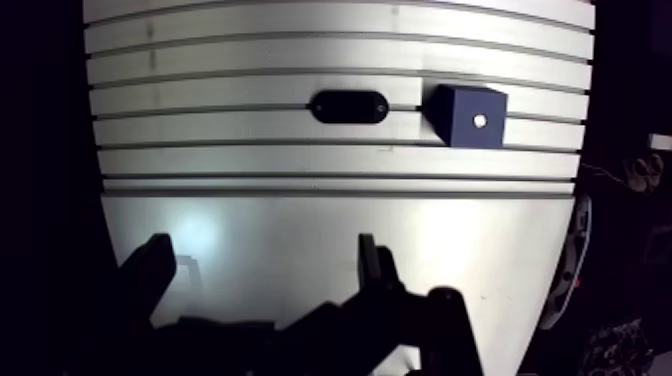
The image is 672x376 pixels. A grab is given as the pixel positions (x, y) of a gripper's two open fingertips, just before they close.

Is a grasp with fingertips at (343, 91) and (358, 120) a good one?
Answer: No

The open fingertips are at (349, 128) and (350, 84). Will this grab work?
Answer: Yes

